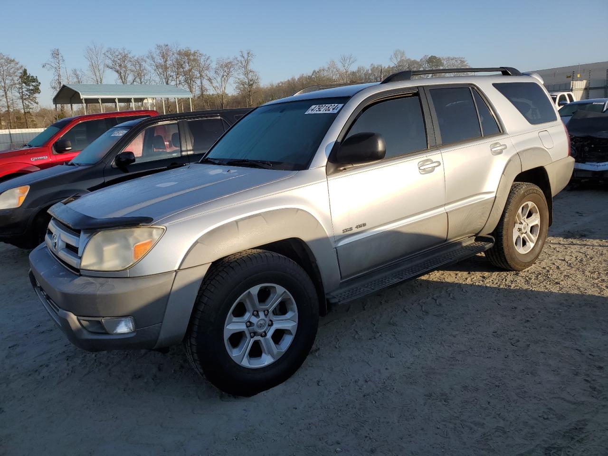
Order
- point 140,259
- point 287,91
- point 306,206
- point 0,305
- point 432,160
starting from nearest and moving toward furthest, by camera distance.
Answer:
point 140,259
point 306,206
point 432,160
point 0,305
point 287,91

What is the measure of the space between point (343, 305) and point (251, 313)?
1.54 meters

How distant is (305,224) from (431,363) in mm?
1303

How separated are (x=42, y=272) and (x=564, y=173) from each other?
16.6 feet

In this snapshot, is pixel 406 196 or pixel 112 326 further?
pixel 406 196

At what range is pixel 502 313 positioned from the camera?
12.8ft

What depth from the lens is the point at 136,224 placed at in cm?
266

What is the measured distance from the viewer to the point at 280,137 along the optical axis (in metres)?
3.79

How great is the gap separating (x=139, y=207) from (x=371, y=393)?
6.14 ft

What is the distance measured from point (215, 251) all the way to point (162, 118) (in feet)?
14.6

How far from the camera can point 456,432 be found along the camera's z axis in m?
2.53

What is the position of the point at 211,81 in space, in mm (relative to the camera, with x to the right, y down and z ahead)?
(-9339, -14689, 46781)

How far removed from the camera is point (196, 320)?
2.71 meters

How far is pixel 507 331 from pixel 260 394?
197 centimetres

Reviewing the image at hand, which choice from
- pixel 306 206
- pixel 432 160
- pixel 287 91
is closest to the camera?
pixel 306 206

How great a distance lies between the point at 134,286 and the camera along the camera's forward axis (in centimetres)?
259

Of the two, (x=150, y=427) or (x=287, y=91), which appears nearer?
(x=150, y=427)

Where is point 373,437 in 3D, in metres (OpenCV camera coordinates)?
(0.38, 1.15, 2.55)

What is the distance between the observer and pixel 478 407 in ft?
8.93

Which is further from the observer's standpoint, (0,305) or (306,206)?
(0,305)

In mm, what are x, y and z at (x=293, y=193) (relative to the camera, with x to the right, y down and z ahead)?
(-72, -232, 3135)

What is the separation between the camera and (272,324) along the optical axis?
303cm

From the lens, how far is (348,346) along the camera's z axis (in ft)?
11.7
